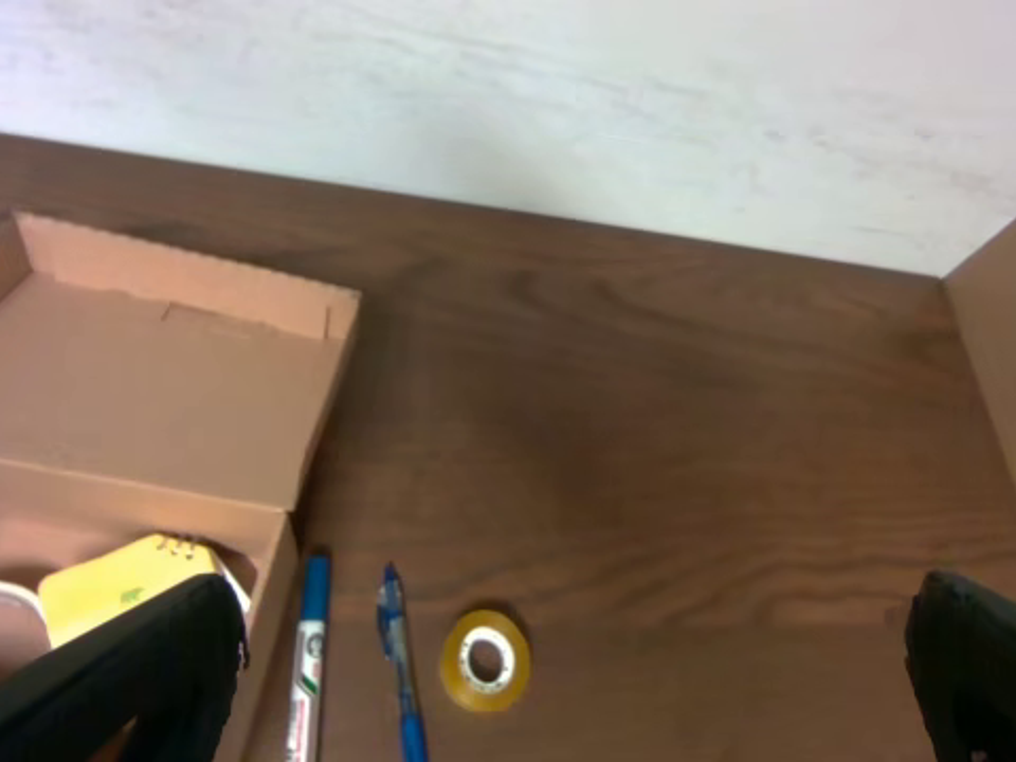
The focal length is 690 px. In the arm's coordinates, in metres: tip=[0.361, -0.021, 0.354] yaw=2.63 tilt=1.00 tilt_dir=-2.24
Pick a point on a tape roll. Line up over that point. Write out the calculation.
Tape roll: pixel (479, 695)
Where the gripper would land: (414, 758)
Error right in the image ~ 0.034 m
Error up in the image ~ 0.034 m
Image right, in the arm's axes = (cos(yaw), sin(yaw)) = (cos(2.63), sin(2.63)) = (-0.872, 0.490)
Image up, in the arm's axes = (-sin(yaw), cos(yaw)) = (-0.490, -0.872)
Move = error right * image right + error up * image up = 0.034 * (-0.872, 0.490) + 0.034 * (-0.490, -0.872) = (-0.046, -0.013) m
Target = tip + move = (0.361, -0.021) + (-0.046, -0.013) = (0.315, -0.034) m
Length of the move = sqrt((-0.046)**2 + (-0.013)**2) = 0.048 m
Lined up before moving (within 0.02 m)? 0.048 >= 0.02, so no
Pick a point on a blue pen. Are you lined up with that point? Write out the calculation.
Blue pen: pixel (390, 593)
Where the gripper would land: (414, 758)
Error right in the image ~ -0.027 m
Error up in the image ~ 0.091 m
Image right, in the arm's axes = (cos(yaw), sin(yaw)) = (cos(2.63), sin(2.63)) = (-0.872, 0.490)
Image up, in the arm's axes = (-sin(yaw), cos(yaw)) = (-0.490, -0.872)
Move = error right * image right + error up * image up = -0.027 * (-0.872, 0.490) + 0.091 * (-0.490, -0.872) = (-0.021, -0.093) m
Target = tip + move = (0.361, -0.021) + (-0.021, -0.093) = (0.340, -0.114) m
Length of the move = sqrt((-0.021)**2 + (-0.093)**2) = 0.095 m
Lined up (within 0.02 m)? 0.095 >= 0.02, so no
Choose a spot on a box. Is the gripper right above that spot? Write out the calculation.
Box: pixel (121, 363)
Where the gripper would land: (414, 758)
Error right in the image ~ -0.190 m
Error up in the image ~ 0.185 m
Image right, in the arm's axes = (cos(yaw), sin(yaw)) = (cos(2.63), sin(2.63)) = (-0.872, 0.490)
Image up, in the arm's axes = (-sin(yaw), cos(yaw)) = (-0.490, -0.872)
Move = error right * image right + error up * image up = -0.190 * (-0.872, 0.490) + 0.185 * (-0.490, -0.872) = (0.075, -0.254) m
Target = tip + move = (0.361, -0.021) + (0.075, -0.254) = (0.436, -0.275) m
Length of the move = sqrt(0.075**2 + (-0.254)**2) = 0.265 m
Lined up (within 0.02 m)? 0.265 >= 0.02, so no
